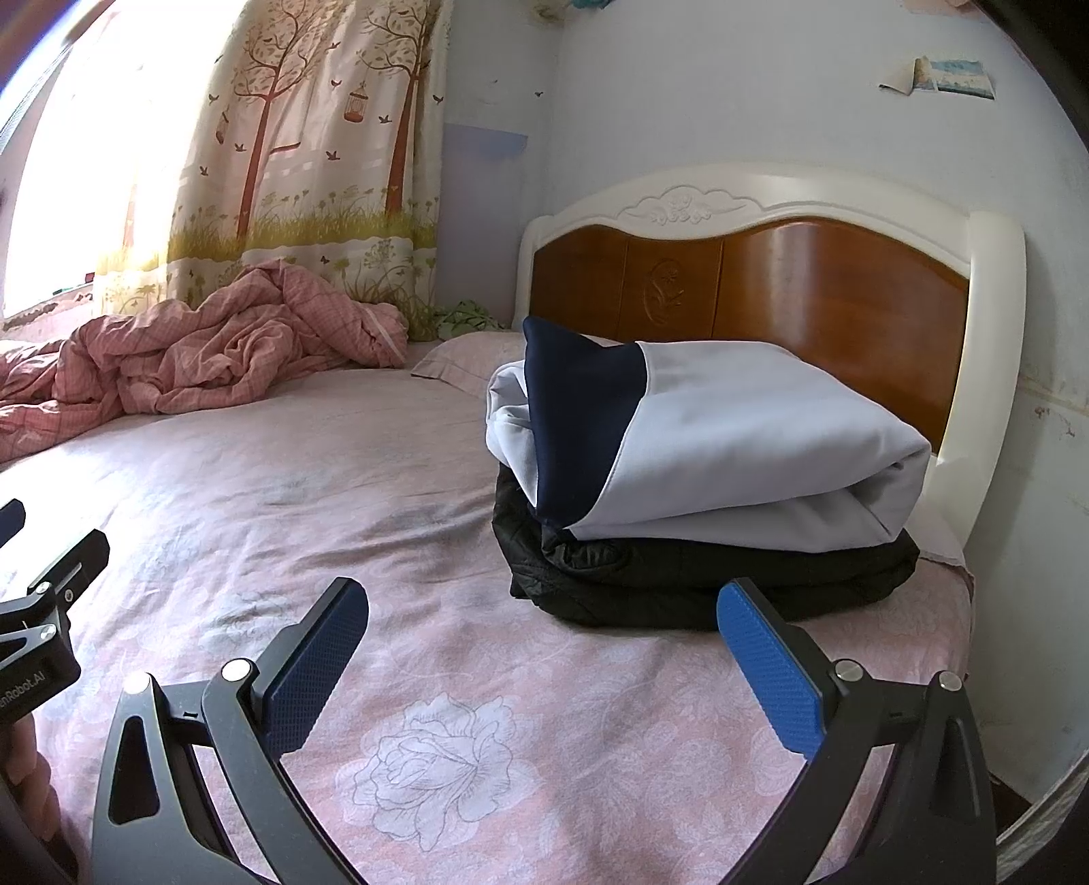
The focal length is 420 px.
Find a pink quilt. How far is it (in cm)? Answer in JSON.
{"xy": [278, 324], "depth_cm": 69.1}
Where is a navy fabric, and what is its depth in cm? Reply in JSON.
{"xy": [584, 389], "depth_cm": 25.3}
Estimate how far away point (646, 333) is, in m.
0.942
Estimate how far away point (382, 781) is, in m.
0.128
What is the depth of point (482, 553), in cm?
32.0
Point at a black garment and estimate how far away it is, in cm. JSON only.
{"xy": [621, 582], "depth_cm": 22.4}
